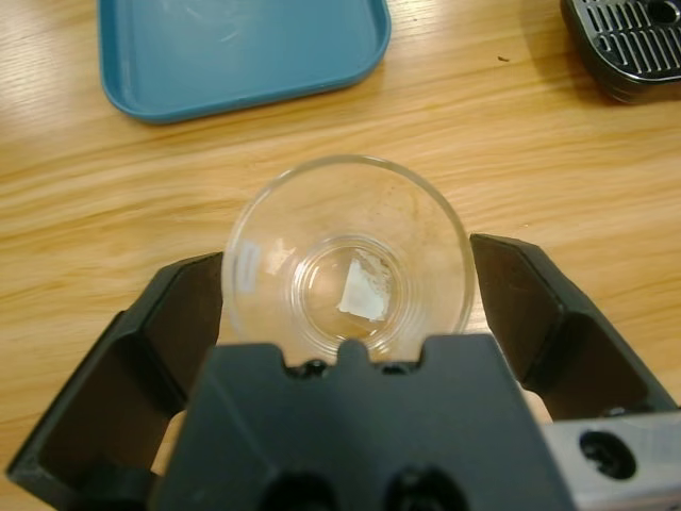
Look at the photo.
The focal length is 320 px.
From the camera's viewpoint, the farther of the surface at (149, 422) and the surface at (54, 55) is the surface at (54, 55).
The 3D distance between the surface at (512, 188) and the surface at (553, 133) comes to 0.042 meters.
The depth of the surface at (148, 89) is 0.188 meters.
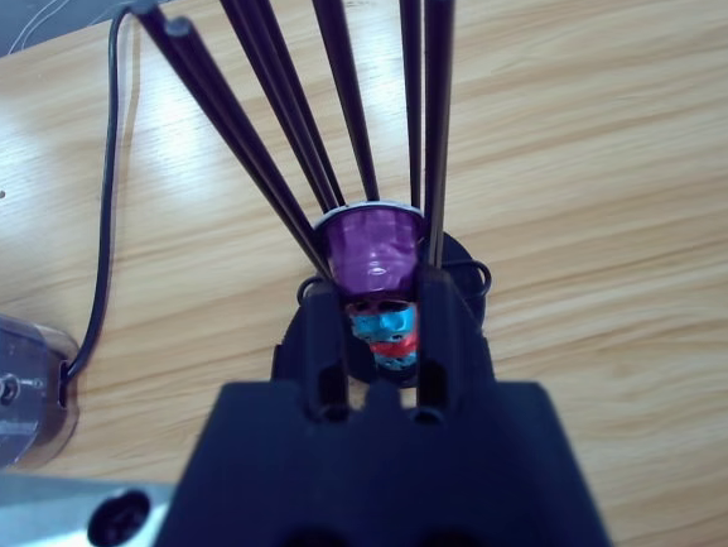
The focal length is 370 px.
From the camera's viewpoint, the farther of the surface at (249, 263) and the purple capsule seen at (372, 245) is the surface at (249, 263).
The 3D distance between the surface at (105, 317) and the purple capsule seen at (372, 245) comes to 0.248 meters.
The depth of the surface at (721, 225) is 0.228 meters.
